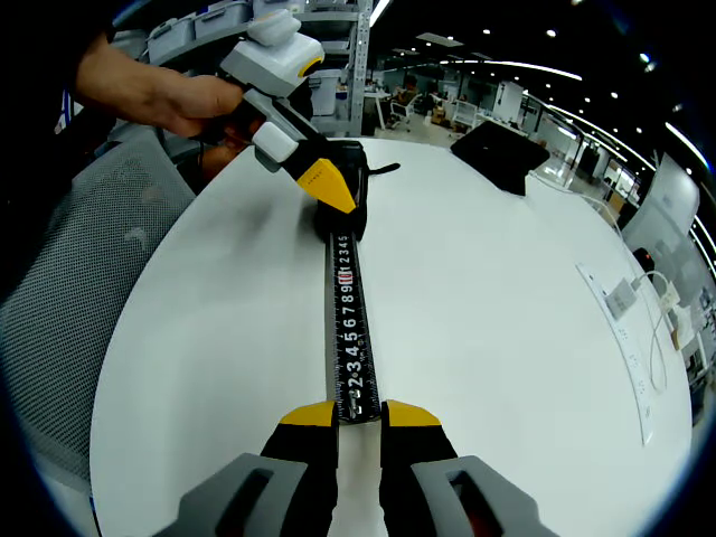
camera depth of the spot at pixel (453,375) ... 149mm
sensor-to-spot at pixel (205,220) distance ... 247mm
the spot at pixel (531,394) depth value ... 136mm
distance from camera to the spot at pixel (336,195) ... 178mm
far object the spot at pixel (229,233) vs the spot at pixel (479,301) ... the spot at pixel (229,233)
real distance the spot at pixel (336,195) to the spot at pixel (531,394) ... 224mm
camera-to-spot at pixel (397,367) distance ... 151mm
